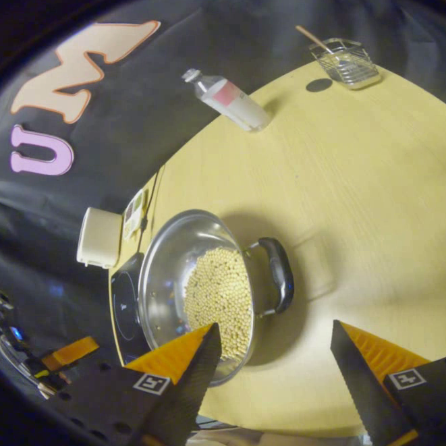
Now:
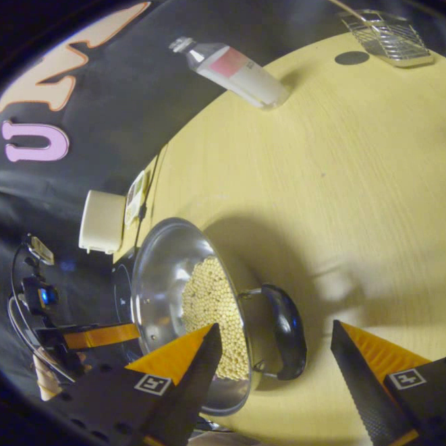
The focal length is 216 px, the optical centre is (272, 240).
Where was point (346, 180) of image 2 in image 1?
[315, 178]
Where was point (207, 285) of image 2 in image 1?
[208, 272]
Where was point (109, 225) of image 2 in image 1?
[107, 240]
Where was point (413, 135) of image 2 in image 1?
[362, 141]
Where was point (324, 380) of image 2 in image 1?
[319, 337]
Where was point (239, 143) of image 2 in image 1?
[232, 160]
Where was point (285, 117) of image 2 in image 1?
[269, 138]
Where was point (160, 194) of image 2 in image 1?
[160, 207]
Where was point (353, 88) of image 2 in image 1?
[319, 112]
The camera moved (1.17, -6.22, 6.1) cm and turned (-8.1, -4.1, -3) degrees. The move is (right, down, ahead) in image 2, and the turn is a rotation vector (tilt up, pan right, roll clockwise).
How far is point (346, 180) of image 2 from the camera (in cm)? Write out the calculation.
Same point in image 1: (315, 178)
Lens distortion: too large to triangulate
Estimated depth ≈ 18.7 cm
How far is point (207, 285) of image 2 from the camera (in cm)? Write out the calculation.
Same point in image 1: (208, 272)
Lens distortion: too large to triangulate
Estimated depth ≈ 29.0 cm
